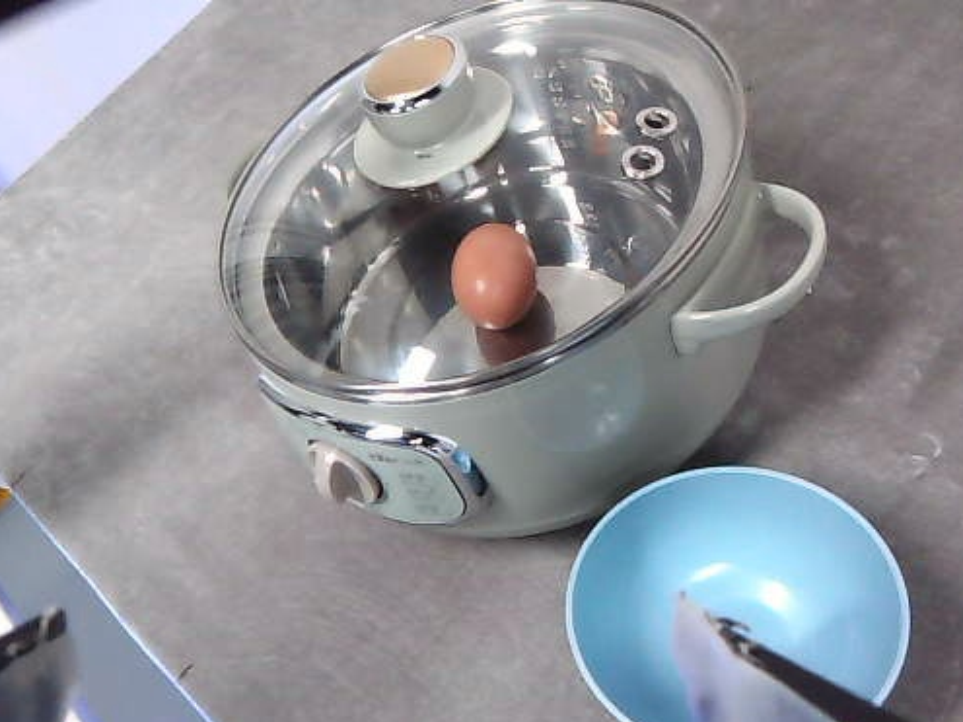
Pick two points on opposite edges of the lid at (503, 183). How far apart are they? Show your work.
True size ~ 23.5 cm
Opposite edges: (240, 330), (726, 60)
Size in pixels = sqrt((726 - 240)**2 + (330 - 60)**2) = 556 px
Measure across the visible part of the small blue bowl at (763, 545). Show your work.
True size ~ 12.1 cm
Opposite edges: (574, 655), (890, 552)
Size in pixels = sqrt((890 - 574)**2 + (655 - 552)**2) = 332 px
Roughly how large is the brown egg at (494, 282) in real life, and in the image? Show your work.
True size ~ 5.0 cm
Opposite edges: (494, 224), (494, 327)
Size in pixels = 327 - 224 = 103 px
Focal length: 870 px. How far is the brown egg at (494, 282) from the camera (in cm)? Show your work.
Depth = focal length * true size / size in pixels = 870 * 5.0 / 103 = 42.2 cm
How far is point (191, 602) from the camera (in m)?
0.499
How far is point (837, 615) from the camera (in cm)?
35.2
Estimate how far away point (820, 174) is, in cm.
49.6
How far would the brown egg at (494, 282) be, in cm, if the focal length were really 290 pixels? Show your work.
Depth = focal length * true size / size in pixels = 290 * 5.0 / 103 = 14.1 cm
